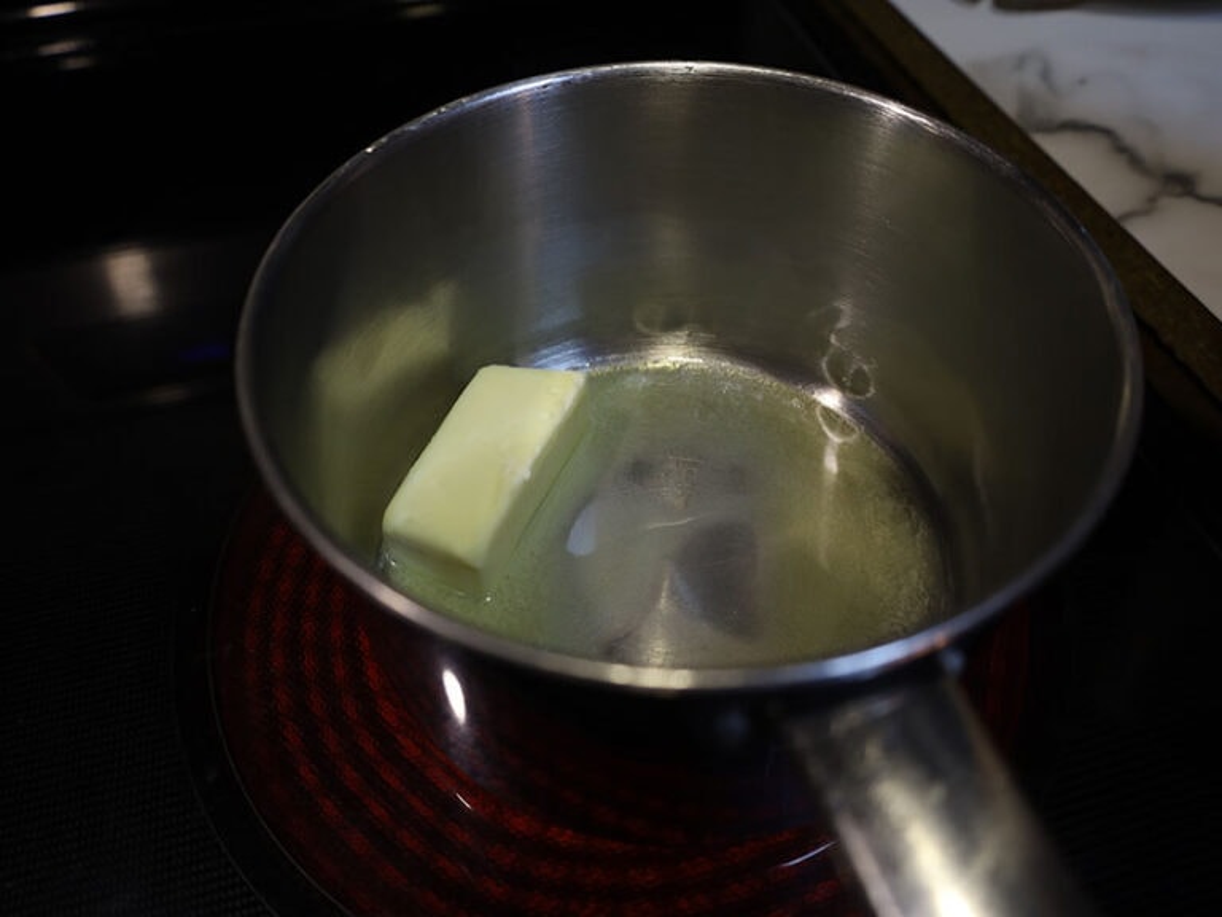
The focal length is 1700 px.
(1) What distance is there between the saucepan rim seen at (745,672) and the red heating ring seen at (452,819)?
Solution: 3.5 inches
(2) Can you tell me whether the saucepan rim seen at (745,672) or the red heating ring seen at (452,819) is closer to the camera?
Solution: the saucepan rim
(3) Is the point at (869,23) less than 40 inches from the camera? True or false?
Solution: true
